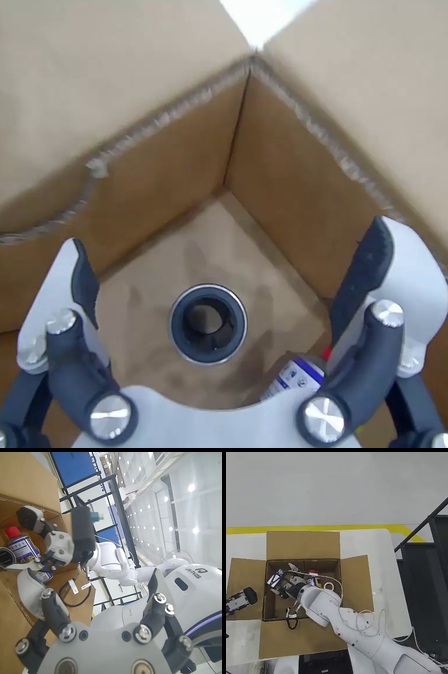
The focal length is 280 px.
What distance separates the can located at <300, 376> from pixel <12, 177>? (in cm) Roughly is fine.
21 centimetres
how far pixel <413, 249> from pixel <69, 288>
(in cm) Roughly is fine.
11 centimetres
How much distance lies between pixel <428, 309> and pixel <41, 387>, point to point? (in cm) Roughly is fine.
11 centimetres
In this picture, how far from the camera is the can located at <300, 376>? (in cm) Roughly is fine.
20 centimetres
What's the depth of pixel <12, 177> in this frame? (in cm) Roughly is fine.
10 centimetres
